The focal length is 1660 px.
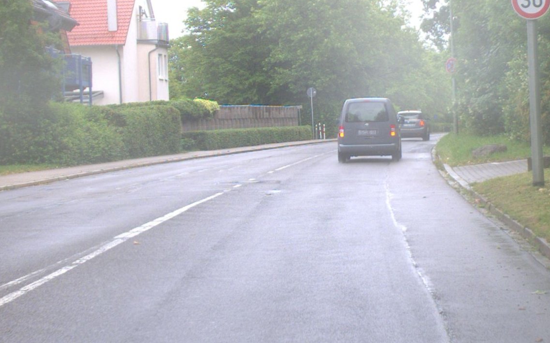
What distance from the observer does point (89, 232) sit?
21.2 m

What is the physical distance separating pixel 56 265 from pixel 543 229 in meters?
5.70

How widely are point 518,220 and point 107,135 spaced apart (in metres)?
35.9

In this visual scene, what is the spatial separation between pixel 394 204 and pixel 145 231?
5.64 meters

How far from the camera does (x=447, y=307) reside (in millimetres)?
12847

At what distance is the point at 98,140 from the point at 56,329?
4384cm

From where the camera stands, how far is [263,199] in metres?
27.7

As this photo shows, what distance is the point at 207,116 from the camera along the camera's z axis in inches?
2973

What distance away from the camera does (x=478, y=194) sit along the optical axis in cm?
2728

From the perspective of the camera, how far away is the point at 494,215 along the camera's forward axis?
74.1ft

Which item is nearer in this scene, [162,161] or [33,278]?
[33,278]

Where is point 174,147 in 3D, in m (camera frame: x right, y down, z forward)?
(-3.99, -0.95, 66.36)

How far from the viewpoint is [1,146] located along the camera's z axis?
53176 mm

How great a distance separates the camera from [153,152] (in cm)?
6331

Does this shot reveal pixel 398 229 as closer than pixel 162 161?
Yes

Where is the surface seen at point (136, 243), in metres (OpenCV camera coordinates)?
(-1.60, 0.83, 19.26)

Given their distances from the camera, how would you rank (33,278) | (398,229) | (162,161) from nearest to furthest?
(33,278) < (398,229) < (162,161)

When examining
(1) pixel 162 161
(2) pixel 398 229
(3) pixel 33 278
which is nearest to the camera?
(3) pixel 33 278

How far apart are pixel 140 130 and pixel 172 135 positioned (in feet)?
14.4

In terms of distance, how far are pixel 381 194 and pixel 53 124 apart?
1024 inches

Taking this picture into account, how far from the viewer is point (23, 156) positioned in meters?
52.5

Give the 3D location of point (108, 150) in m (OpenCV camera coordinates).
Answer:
(-5.60, -0.69, 56.41)
